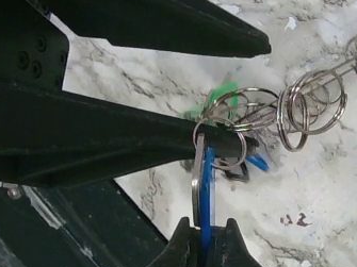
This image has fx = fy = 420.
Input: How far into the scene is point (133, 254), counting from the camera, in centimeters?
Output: approximately 33.9 centimeters
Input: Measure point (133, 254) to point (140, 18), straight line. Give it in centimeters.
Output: approximately 24.1 centimeters
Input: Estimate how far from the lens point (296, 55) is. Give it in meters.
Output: approximately 0.268 meters
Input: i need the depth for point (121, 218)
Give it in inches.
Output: approximately 13.3 inches
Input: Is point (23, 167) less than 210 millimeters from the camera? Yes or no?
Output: yes
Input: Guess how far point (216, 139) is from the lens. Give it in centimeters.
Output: approximately 13.7 centimeters
